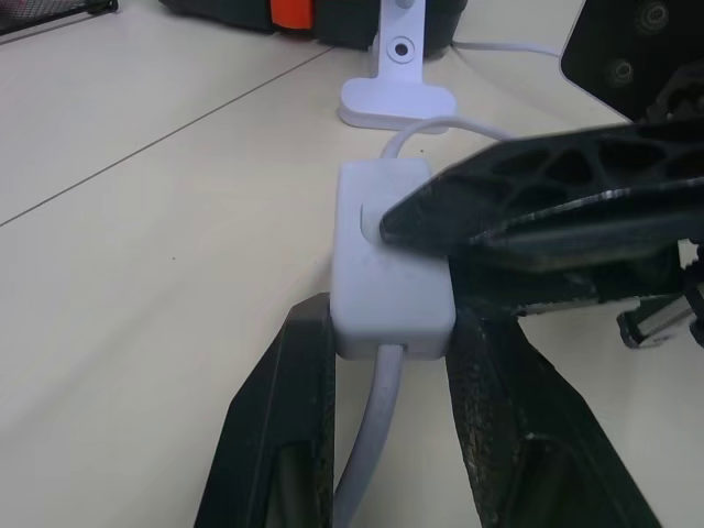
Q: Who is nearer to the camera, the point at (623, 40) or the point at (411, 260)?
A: point at (411, 260)
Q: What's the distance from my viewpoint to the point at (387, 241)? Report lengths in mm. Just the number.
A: 88
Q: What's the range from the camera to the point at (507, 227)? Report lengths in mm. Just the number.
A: 75
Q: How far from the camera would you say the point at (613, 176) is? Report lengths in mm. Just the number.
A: 71
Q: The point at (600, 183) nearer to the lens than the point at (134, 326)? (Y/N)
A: Y.
